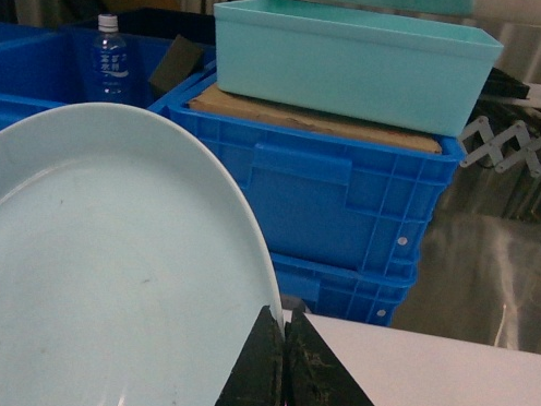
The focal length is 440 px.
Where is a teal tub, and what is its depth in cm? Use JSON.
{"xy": [412, 73], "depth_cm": 46.8}
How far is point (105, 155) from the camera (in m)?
0.159
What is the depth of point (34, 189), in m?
0.168
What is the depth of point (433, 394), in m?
0.442
